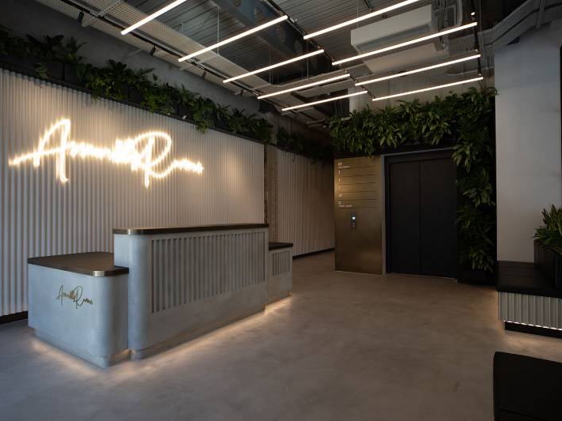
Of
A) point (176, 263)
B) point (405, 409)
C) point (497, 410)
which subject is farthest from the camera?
point (176, 263)

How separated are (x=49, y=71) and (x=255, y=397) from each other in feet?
16.1

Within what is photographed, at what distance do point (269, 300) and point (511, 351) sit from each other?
2998 millimetres

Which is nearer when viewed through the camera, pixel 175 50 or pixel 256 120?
pixel 175 50

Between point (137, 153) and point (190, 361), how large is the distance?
13.2 feet

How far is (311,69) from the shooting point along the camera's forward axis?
304 inches

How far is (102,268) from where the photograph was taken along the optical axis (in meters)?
3.06

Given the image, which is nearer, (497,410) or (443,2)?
(497,410)

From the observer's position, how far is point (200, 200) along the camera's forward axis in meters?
7.04

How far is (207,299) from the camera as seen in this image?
373 cm

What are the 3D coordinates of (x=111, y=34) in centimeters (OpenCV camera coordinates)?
(-273, -284, 537)

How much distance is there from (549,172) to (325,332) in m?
4.70

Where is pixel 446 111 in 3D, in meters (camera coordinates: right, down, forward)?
(3.14, -1.88, 6.11)

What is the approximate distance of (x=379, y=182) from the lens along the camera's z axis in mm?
7033

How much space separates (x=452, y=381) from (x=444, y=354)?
21.3 inches

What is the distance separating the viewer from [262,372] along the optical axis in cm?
277

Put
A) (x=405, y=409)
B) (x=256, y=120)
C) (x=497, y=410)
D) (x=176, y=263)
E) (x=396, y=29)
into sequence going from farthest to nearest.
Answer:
(x=256, y=120), (x=396, y=29), (x=176, y=263), (x=405, y=409), (x=497, y=410)

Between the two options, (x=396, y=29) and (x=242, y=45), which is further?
(x=242, y=45)

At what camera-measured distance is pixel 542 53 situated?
5322 millimetres

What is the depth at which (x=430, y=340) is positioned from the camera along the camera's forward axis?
3.43 m

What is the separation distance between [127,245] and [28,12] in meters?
3.98

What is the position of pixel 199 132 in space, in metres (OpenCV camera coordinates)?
(-1.70, -1.65, 6.95)

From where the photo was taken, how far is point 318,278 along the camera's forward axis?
6.78m
